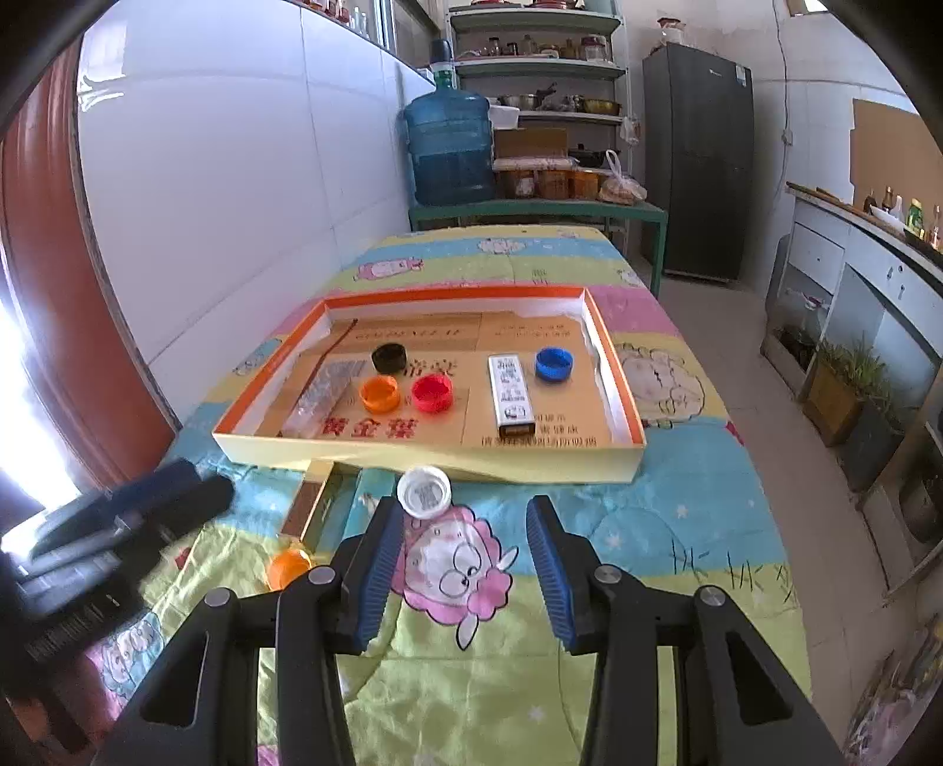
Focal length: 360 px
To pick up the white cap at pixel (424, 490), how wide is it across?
roughly 3.2 cm

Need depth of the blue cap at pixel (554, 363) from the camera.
roughly 29.9 cm

